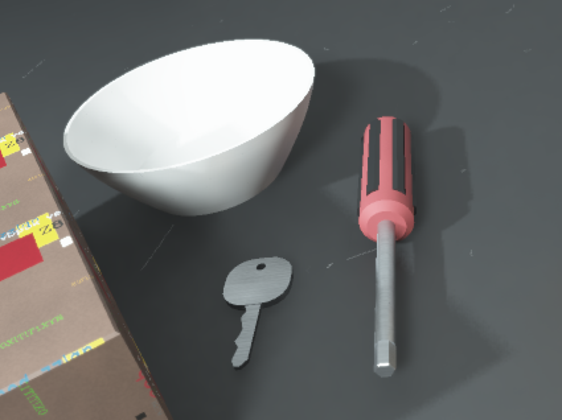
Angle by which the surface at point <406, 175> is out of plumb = 25°
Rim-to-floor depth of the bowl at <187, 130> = 3.3 centimeters
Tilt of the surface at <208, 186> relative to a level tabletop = 59°
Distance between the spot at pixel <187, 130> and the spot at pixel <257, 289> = 13.7 centimeters
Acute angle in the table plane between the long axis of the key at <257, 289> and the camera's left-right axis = 81°
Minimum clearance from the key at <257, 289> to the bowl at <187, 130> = 3.6 centimeters
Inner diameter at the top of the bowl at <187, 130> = 11.3 centimeters
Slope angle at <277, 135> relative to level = 66°
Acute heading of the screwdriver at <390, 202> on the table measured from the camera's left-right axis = 83°
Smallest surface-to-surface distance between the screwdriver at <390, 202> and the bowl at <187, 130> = 2.7 centimeters
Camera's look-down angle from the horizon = 34°
